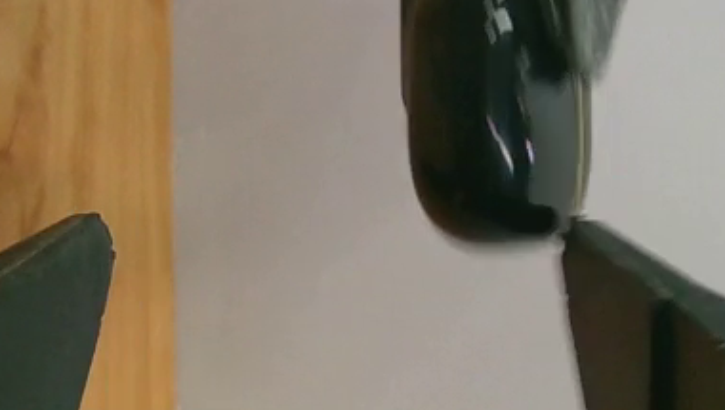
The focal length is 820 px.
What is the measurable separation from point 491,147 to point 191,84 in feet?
1.437

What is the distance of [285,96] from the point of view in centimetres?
52.4

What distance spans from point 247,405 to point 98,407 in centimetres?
9.4

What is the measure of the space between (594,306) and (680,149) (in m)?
0.349

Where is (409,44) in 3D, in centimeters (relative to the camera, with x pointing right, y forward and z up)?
(0.8, 14.4, 2.9)

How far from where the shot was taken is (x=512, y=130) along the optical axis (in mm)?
135

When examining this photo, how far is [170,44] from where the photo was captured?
549mm

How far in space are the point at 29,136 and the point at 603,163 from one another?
12.01 inches

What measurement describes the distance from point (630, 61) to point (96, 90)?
11.99 inches

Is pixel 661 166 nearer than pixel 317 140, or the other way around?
pixel 661 166

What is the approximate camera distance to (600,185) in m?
0.456

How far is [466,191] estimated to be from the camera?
0.139m

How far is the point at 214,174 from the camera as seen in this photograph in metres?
0.529

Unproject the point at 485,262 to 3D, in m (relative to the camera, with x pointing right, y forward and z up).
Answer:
(0.070, 0.469, -0.032)

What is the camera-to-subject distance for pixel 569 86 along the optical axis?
14.2 centimetres

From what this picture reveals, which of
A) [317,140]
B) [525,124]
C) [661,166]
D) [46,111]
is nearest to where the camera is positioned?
[525,124]

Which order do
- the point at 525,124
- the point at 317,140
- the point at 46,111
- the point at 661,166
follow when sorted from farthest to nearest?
1. the point at 317,140
2. the point at 661,166
3. the point at 46,111
4. the point at 525,124

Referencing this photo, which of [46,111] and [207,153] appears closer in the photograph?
[46,111]

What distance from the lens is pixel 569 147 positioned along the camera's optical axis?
14.3cm

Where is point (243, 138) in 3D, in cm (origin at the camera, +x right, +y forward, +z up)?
(-7.7, 52.8, 4.4)

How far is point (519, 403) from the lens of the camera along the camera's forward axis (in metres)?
0.450

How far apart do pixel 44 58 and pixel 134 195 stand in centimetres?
10.3

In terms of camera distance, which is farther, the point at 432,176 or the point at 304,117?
the point at 304,117
